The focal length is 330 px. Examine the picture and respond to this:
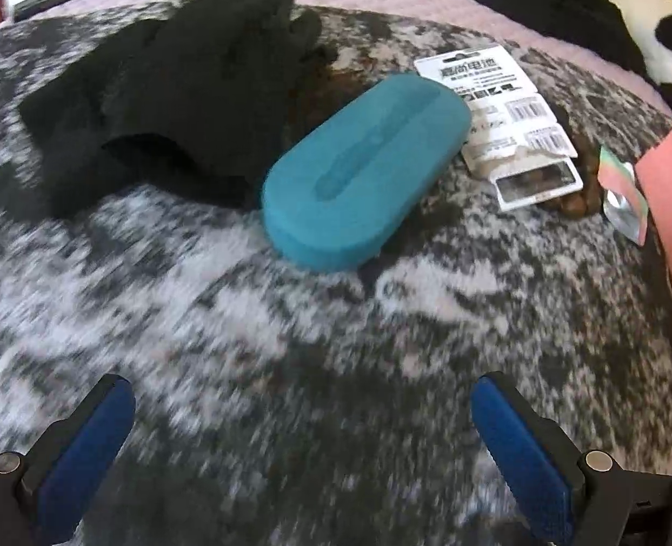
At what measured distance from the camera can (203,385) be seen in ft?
0.440

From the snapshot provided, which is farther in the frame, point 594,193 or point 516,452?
point 594,193

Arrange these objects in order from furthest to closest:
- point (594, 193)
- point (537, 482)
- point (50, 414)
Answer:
point (594, 193) → point (50, 414) → point (537, 482)

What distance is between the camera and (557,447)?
68 millimetres

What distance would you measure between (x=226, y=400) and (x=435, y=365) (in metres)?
0.092

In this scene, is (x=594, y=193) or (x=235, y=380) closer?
(x=235, y=380)

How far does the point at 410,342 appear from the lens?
15.5 centimetres

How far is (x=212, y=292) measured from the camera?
0.151 meters

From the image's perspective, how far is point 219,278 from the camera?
0.506 feet

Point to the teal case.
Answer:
(363,169)

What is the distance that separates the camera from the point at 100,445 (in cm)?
7.4

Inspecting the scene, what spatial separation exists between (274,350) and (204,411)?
40mm

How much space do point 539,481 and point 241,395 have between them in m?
0.113

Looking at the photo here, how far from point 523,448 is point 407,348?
0.081 metres

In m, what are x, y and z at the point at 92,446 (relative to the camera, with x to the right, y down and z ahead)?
(-0.064, 0.049, 0.070)

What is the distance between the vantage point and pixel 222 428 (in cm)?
12.8

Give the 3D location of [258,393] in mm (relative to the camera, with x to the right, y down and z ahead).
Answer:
(-31, 50, 137)

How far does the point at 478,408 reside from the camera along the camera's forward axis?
10.2 centimetres
